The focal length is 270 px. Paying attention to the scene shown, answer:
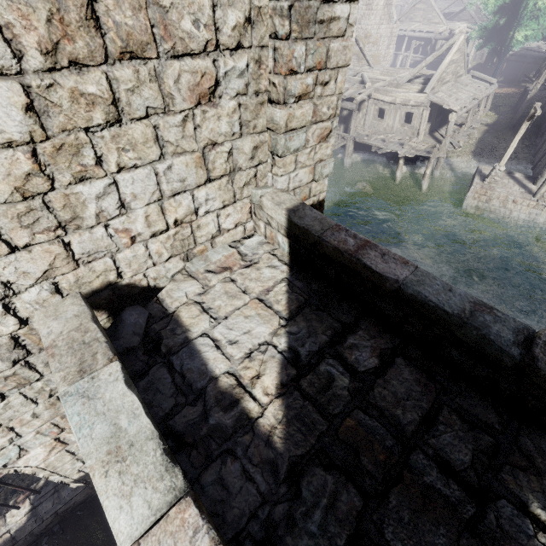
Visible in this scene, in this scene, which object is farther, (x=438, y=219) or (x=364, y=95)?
(x=364, y=95)

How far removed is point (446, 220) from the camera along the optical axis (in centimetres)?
1839

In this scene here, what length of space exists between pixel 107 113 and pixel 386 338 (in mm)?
3945

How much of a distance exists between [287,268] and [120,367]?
2662mm

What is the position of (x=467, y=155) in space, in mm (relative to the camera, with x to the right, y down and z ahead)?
(17138, -10312, 24000)

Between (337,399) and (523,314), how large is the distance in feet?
47.4

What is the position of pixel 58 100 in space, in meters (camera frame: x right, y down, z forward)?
(-1.87, -1.51, 2.38)

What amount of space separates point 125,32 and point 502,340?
4452mm

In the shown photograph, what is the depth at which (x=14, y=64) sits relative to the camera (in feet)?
6.93

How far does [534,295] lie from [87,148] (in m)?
18.3

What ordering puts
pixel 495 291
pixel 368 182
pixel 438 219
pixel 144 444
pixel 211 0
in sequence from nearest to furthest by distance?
1. pixel 144 444
2. pixel 211 0
3. pixel 495 291
4. pixel 438 219
5. pixel 368 182

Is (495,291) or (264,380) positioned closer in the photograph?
(264,380)

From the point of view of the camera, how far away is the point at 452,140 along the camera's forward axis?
21969 mm

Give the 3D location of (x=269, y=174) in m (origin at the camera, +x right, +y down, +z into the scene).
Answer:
(-0.06, -1.62, 4.48)

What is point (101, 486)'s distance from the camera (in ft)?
5.94

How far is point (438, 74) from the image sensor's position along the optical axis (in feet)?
66.6

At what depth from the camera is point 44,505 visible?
5.57m

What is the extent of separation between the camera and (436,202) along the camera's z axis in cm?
2014

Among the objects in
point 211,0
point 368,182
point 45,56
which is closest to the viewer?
point 45,56

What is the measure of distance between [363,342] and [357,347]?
0.38ft

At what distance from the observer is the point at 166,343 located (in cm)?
339

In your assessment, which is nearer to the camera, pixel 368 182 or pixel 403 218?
pixel 403 218

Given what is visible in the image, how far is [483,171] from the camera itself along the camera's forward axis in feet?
66.0
